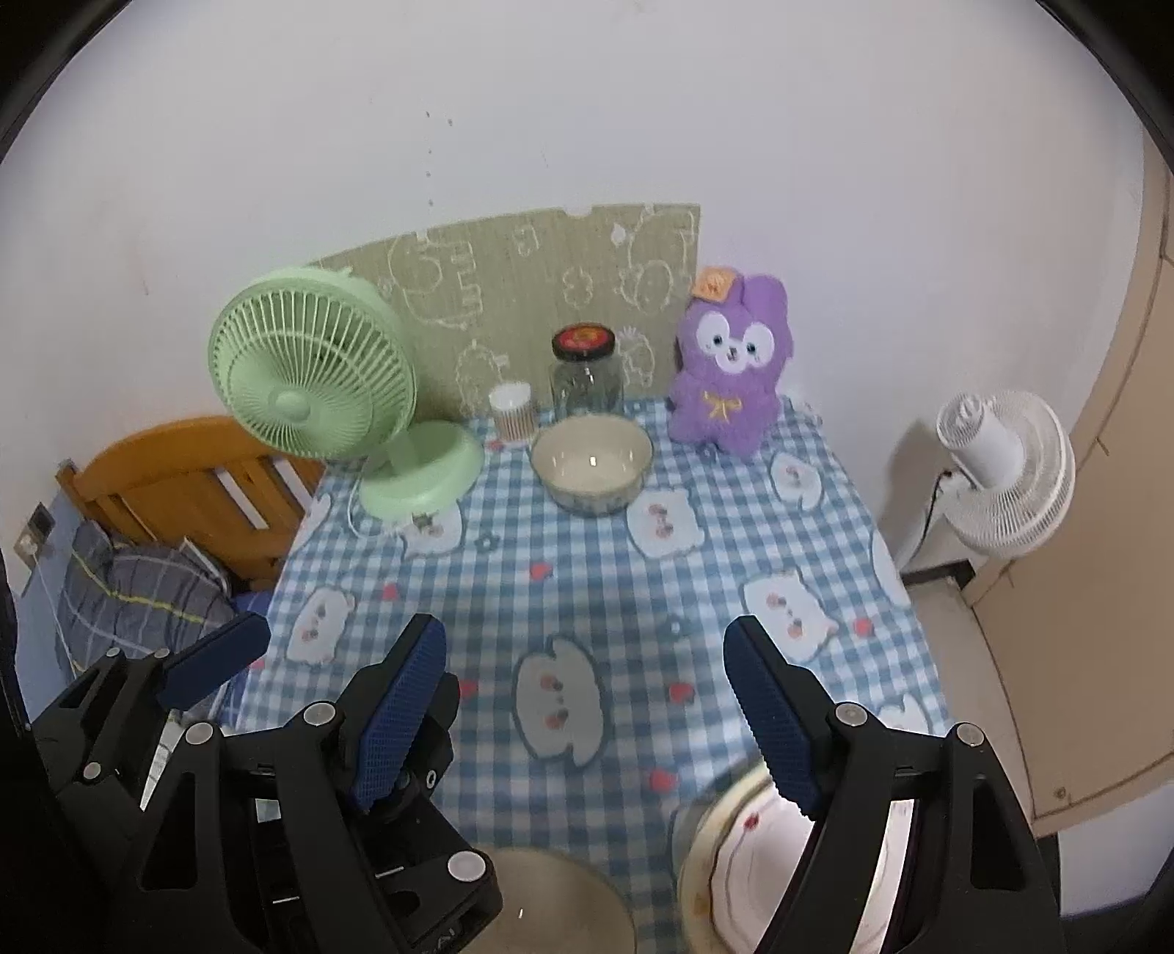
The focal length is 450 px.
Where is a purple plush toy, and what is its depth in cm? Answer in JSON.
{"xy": [731, 336], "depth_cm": 46.5}
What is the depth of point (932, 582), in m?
1.127
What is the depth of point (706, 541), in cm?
45.3
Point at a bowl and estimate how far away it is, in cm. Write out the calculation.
Pixel: (593, 461)
Endpoints: (533, 465), (649, 465)
Size in the image = 649 - 533 = 116 px
Physical size ≈ 12.1 cm
Depth = focal length · physical size / size in the image = 450 · 12.1 / 116 = 46.9 cm
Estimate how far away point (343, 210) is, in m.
0.388
